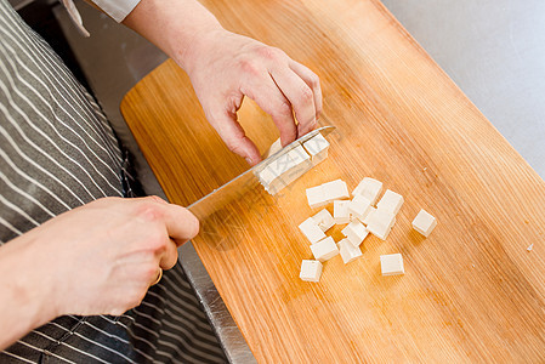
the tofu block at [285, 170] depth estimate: 0.53 m
